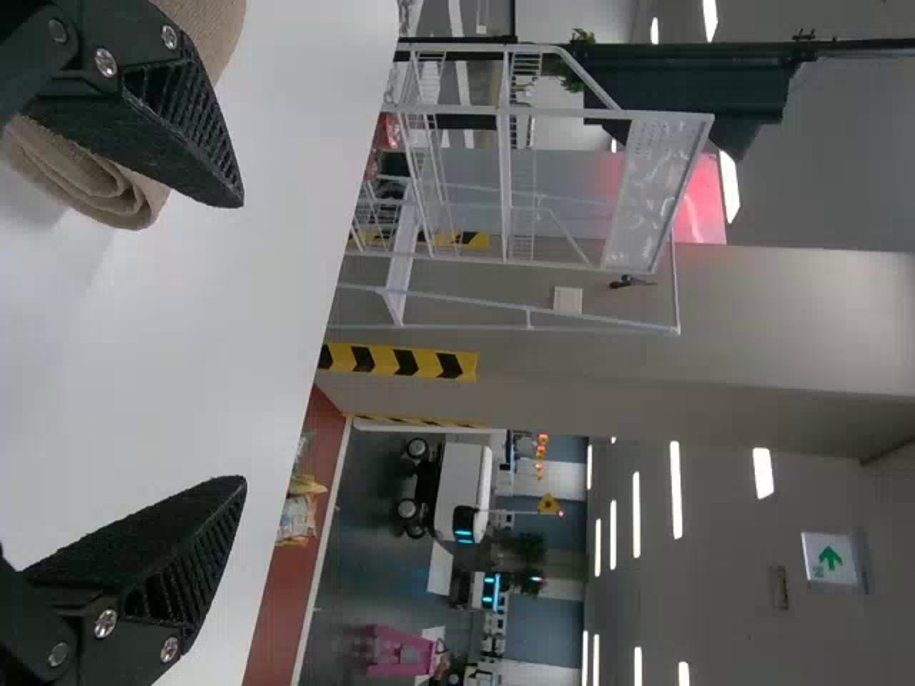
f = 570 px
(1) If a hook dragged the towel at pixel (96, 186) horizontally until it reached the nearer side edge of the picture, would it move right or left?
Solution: left
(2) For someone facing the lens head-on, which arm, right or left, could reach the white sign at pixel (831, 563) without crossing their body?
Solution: left
